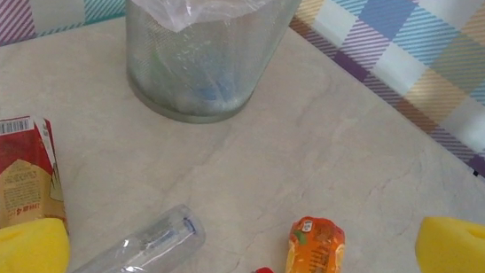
- If the items were listed from top to bottom as they appear in the image, would the orange juice bottle near 310,264 come after the red-and-tan bottle near 18,170?
- yes
- To grab the orange juice bottle near 310,264 from the side while staying clear of the red-and-tan bottle near 18,170, approach from its left or right side, camera's view?
- right
- A person stands opposite the camera, facing it. Is 'reach right from the orange juice bottle near 310,264' the right advice for getting the red-and-tan bottle near 18,170?
- yes
